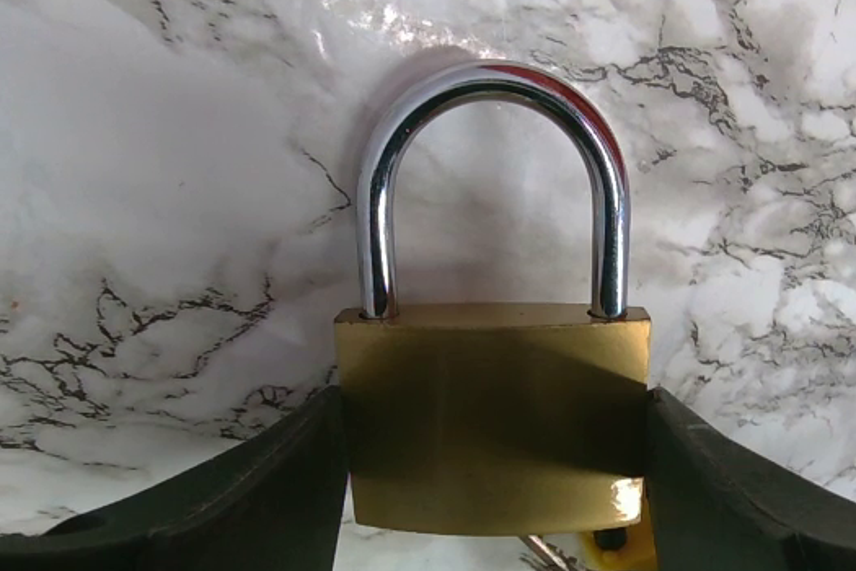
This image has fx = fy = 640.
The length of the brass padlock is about 99 millimeters.
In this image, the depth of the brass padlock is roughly 133 millimeters.
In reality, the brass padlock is 55 millimeters wide.
